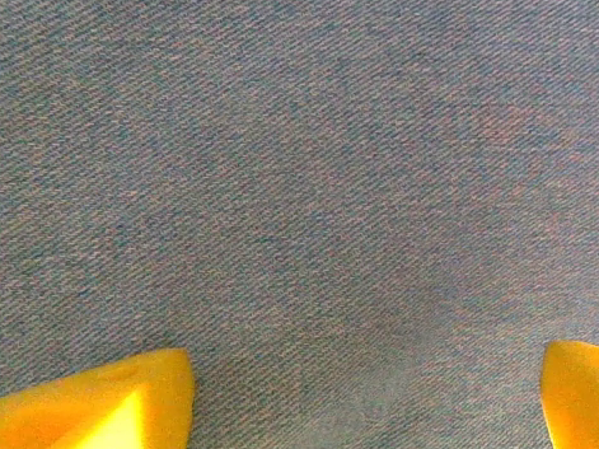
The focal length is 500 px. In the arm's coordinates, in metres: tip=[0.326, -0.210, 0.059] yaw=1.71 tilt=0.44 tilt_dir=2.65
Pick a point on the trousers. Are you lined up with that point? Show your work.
Trousers: at (350, 134)
Where the gripper would land: (342, 338)
Offset right in the image ≈ 0.002 m
Offset up in the image ≈ 0.045 m
Image right, in the arm's axes = (cos(yaw), sin(yaw)) = (cos(1.71), sin(1.71)) = (-0.139, 0.990)
Image up, in the arm's axes = (-sin(yaw), cos(yaw)) = (-0.990, -0.139)
Move = offset right × image right + offset up × image up = 0.002 × (-0.139, 0.990) + 0.045 × (-0.990, -0.139) = (-0.045, -0.004) m
New position = tip + move = (0.326, -0.210) + (-0.045, -0.004) = (0.281, -0.214) m
Length of the move = √((-0.045)² + (-0.004)²) = 0.045 m
Lined up (within 0.02 m)? 0.045 ≥ 0.02, so no
